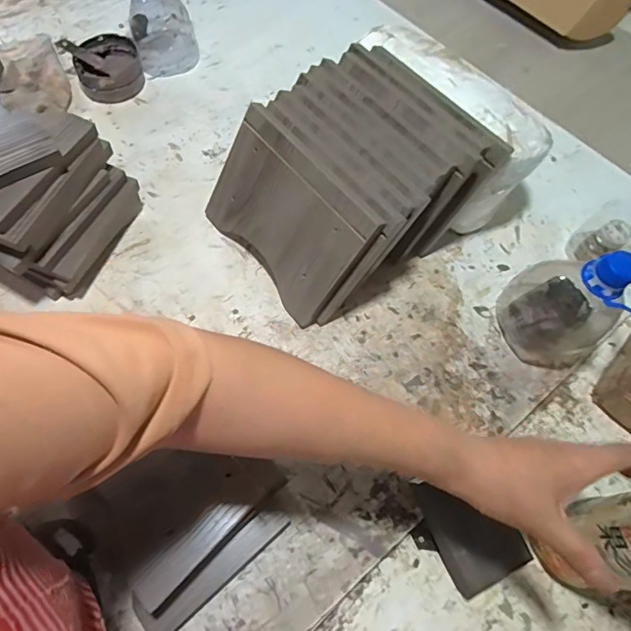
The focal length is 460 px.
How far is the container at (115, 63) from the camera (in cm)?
65.8
